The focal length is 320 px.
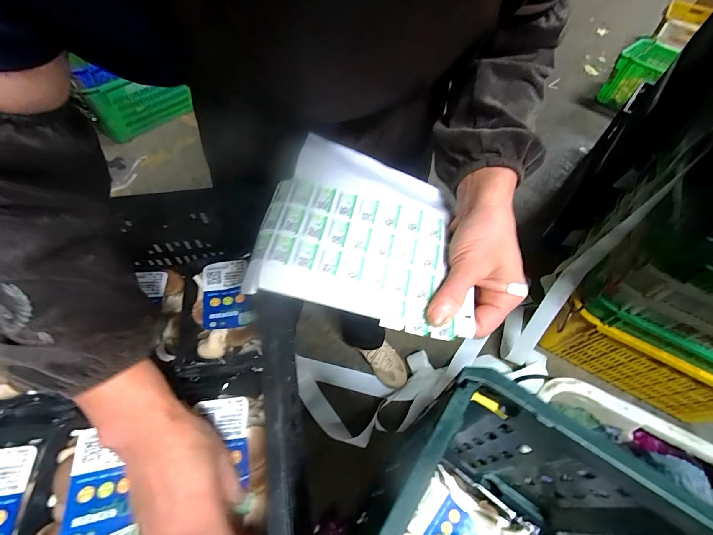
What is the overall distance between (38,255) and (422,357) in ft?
3.416

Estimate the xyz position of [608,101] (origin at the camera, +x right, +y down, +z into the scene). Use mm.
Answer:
(1496, -982, 1907)

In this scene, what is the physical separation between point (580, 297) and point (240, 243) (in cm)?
94.9

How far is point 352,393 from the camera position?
1.048 meters

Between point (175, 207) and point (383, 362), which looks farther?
point (383, 362)

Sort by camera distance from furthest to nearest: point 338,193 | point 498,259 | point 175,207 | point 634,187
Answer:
point 634,187, point 175,207, point 338,193, point 498,259

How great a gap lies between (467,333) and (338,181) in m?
0.170

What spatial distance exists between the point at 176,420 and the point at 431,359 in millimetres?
999

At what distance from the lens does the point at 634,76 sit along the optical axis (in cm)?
182.8

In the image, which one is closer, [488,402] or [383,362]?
[488,402]

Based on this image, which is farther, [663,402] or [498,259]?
[663,402]

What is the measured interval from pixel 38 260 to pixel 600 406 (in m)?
0.716

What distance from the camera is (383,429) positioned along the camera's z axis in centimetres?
96.2

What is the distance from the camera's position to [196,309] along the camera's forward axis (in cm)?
42.8

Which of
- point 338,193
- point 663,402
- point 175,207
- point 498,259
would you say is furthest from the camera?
point 663,402

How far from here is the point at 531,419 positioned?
0.225 meters

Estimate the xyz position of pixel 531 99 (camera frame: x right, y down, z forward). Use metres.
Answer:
(0.164, -0.157, 0.301)

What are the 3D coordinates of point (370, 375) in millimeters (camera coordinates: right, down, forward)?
(49, 366, 1087)

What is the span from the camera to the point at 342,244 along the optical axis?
0.887 ft

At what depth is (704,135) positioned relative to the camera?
0.595 m

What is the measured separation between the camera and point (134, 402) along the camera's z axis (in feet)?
0.829

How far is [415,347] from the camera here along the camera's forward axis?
1.157 metres

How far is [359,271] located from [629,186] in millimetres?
1077
